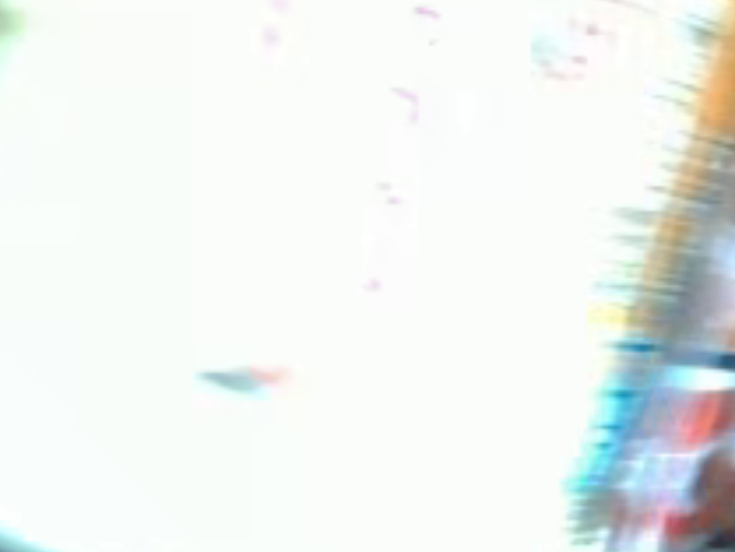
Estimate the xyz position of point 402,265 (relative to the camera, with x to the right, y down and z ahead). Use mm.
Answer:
(7, -2, 202)

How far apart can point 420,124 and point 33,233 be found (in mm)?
99

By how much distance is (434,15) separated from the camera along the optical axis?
0.177 meters

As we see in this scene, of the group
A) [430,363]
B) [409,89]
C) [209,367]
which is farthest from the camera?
[209,367]

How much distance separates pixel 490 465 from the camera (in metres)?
0.211

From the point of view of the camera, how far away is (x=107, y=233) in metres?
0.239

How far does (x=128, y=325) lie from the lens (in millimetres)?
247

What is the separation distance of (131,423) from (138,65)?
0.275ft

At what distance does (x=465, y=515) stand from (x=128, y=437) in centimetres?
8.2

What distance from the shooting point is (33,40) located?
0.742 feet

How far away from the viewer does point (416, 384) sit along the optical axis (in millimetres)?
212

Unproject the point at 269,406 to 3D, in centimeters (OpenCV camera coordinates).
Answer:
(-1.8, 2.6, 23.6)

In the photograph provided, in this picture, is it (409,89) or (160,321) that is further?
(160,321)

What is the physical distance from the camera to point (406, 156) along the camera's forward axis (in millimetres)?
192

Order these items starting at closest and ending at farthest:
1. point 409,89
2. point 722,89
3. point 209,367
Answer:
point 722,89 < point 409,89 < point 209,367

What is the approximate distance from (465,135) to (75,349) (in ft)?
0.375

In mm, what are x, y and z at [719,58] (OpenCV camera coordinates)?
(41, -26, 130)

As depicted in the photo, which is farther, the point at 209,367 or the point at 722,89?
the point at 209,367

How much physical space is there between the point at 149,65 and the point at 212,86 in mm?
13

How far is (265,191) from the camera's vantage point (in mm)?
212

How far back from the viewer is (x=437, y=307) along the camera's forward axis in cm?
20.2
